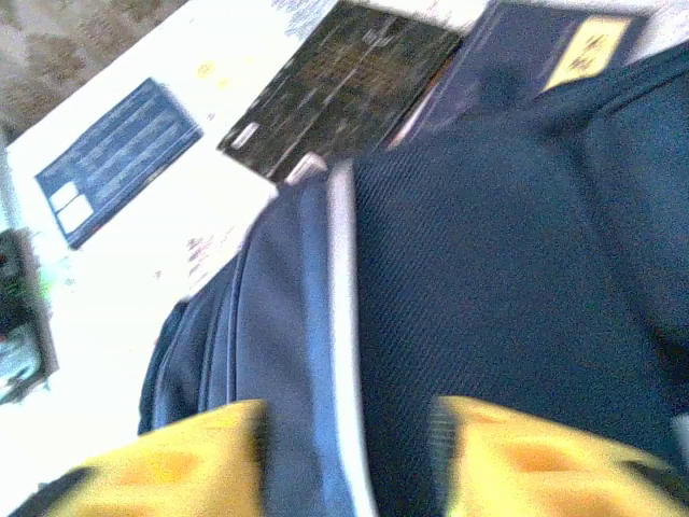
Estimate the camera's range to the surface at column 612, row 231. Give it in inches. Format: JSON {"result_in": 6.8}
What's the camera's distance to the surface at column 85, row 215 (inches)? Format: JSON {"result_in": 17.3}
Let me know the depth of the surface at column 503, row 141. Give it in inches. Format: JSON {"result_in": 7.6}
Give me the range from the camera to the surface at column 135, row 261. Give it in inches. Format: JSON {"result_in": 15.9}
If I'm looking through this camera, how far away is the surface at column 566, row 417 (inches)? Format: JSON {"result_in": 6.0}
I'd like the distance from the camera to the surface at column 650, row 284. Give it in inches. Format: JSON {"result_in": 6.5}
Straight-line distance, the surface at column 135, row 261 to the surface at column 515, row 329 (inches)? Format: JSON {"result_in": 14.3}
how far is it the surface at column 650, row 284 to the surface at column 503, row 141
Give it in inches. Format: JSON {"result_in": 3.3}
